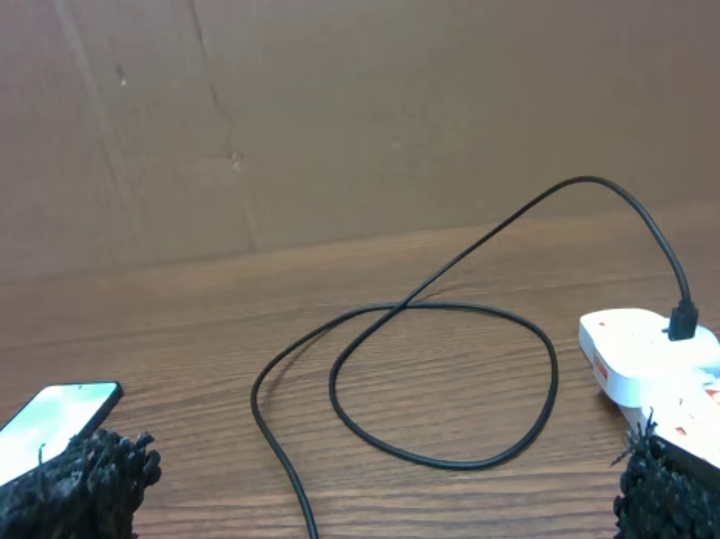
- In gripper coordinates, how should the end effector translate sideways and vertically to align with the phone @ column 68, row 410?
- Left by 25.8cm, then down by 19.3cm.
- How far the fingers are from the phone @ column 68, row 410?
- ~40.4cm.
